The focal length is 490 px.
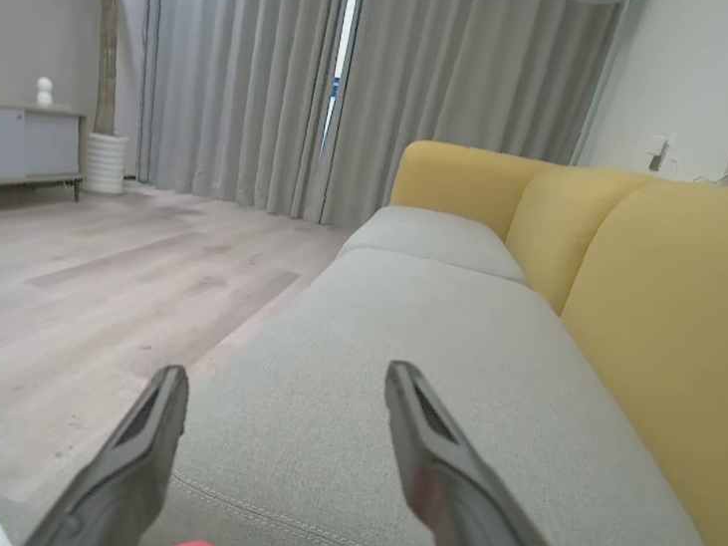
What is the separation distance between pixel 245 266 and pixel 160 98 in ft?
6.646

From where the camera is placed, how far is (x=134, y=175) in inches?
143.58

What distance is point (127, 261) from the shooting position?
6.154 ft

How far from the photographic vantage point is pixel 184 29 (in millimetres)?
3392

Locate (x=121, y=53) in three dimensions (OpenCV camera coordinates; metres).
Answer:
(-1.574, -1.434, 3.162)

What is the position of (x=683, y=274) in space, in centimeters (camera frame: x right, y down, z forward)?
(48.1, 0.7, 83.4)

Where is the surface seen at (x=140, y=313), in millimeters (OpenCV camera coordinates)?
(-698, 121, 1455)

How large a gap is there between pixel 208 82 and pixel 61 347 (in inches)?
108.71

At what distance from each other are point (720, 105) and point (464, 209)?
3.553ft

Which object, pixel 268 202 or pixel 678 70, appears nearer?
pixel 678 70

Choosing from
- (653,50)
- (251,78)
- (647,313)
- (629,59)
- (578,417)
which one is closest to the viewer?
(578,417)

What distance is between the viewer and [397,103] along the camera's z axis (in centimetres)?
332.9

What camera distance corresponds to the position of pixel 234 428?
45.4 cm

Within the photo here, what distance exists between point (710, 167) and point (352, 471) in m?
1.528

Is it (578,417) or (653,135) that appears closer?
(578,417)

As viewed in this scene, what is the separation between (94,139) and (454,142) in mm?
2186

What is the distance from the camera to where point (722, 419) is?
602 millimetres

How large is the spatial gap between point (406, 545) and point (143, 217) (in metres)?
2.608

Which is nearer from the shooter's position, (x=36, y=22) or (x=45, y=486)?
(x=45, y=486)

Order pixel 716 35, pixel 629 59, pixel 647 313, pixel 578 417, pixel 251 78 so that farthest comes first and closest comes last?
pixel 251 78 > pixel 629 59 > pixel 716 35 > pixel 647 313 > pixel 578 417

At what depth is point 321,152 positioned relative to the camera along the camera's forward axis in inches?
135.88

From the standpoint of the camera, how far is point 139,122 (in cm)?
353.3

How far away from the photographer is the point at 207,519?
0.385 m
